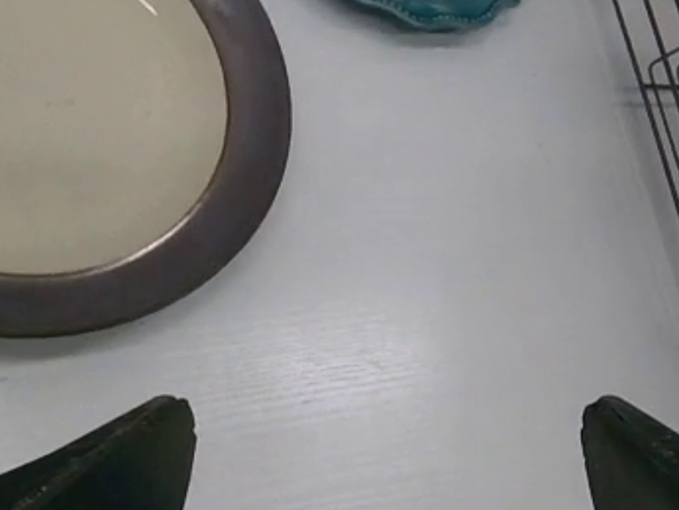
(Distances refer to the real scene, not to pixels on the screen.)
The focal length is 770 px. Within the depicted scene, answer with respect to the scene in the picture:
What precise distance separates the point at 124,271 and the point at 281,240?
8.3cm

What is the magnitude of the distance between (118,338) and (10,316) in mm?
49

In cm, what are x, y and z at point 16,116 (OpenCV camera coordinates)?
(-13.4, -5.7, 34.2)

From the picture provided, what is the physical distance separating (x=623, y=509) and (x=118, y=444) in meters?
0.081

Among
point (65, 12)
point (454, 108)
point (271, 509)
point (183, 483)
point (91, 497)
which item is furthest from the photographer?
point (454, 108)

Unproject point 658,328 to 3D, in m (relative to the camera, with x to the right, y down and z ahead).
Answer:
(0.203, 0.046, 0.469)

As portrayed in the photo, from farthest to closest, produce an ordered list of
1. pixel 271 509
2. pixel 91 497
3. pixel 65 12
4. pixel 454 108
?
pixel 454 108
pixel 65 12
pixel 271 509
pixel 91 497

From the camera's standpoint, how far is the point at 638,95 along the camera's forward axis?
525 millimetres

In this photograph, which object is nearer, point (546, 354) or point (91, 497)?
point (91, 497)

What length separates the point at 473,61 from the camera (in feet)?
1.528

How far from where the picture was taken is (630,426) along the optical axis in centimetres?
11.8

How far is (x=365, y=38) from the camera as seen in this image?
43.6cm

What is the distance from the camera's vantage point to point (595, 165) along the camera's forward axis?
485mm

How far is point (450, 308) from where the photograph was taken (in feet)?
1.332

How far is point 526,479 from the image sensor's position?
39.4 cm

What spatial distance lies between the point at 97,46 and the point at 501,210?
0.739ft

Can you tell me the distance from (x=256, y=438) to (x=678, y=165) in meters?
0.355

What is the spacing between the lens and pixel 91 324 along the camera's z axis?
30.2cm

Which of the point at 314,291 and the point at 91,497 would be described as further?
the point at 314,291

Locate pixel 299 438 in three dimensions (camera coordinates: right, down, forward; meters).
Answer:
(-0.018, 0.084, 0.350)

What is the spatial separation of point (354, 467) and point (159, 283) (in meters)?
0.124

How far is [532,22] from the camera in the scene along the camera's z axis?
0.498 meters
